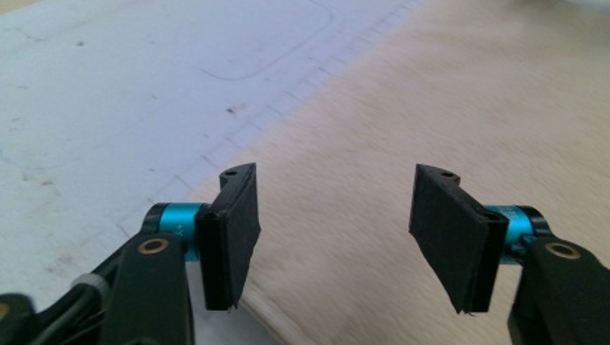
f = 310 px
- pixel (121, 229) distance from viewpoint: 6.4in
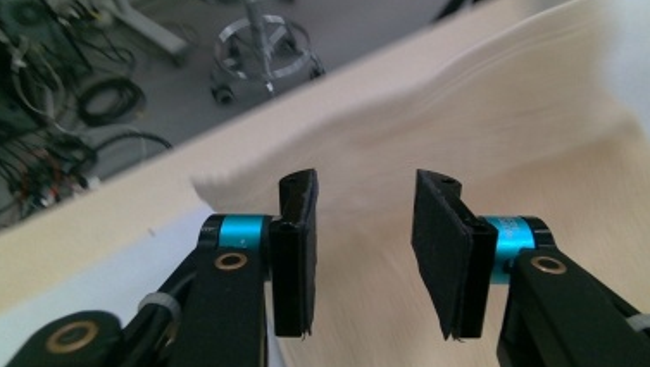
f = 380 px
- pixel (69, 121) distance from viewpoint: 49.7in
